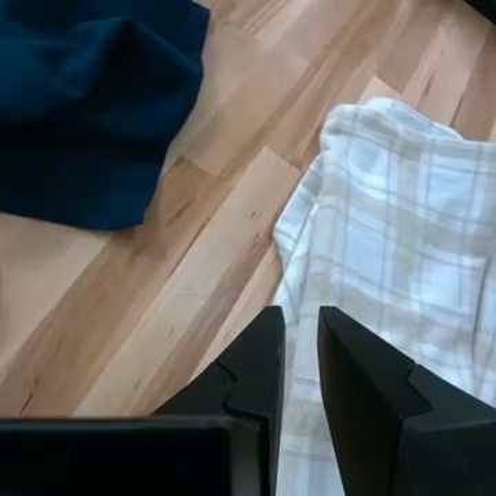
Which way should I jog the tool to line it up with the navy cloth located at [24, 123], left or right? left
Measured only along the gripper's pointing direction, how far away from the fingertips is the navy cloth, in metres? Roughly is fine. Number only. 0.16
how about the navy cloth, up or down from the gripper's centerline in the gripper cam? up
